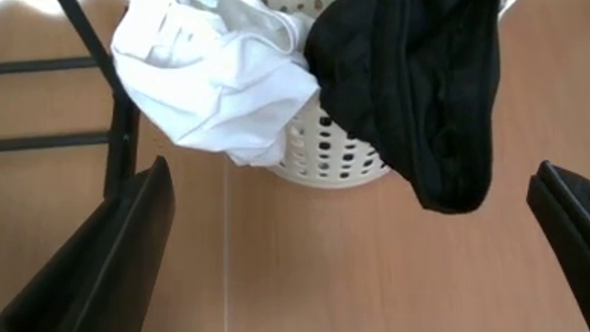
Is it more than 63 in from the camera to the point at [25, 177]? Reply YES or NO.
NO

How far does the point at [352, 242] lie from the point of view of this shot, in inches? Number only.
30.3

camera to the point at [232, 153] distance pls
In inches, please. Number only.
21.9

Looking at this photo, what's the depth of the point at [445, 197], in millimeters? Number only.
467

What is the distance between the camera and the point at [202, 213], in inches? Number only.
31.6

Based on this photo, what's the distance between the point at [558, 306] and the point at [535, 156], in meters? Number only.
0.259

